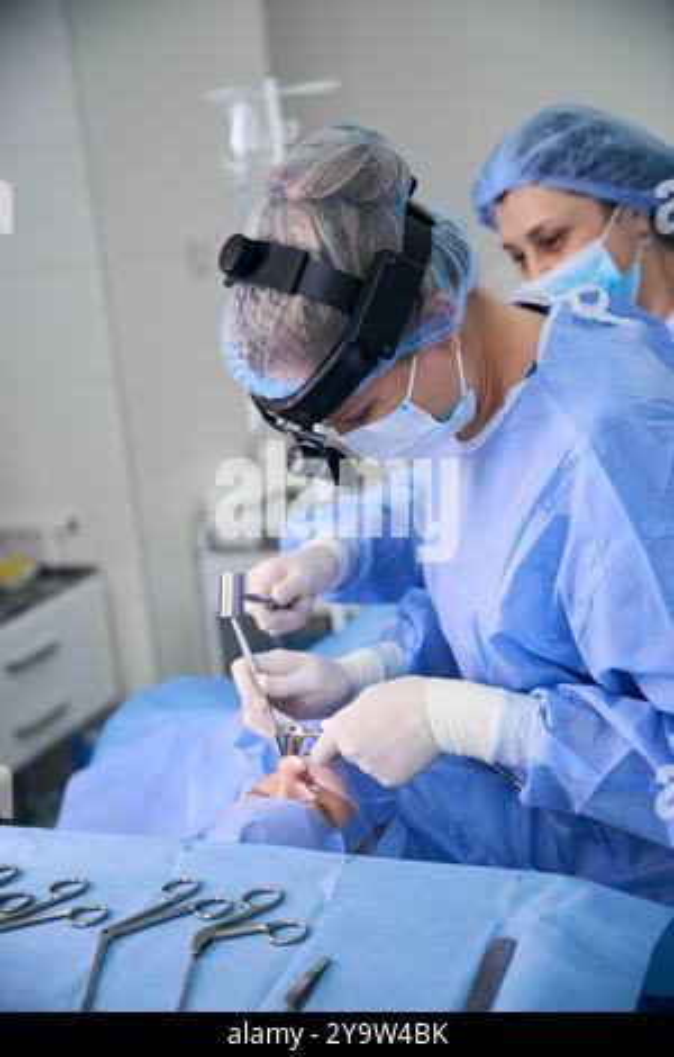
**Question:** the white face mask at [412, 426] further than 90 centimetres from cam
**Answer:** yes

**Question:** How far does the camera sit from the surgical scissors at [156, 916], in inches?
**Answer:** 45.8 inches

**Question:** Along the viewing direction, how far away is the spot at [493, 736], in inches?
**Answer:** 50.1 inches

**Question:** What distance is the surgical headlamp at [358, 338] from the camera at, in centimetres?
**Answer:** 120.1 centimetres

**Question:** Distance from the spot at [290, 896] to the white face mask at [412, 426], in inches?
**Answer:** 16.0 inches

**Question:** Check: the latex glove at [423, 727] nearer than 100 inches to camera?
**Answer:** yes

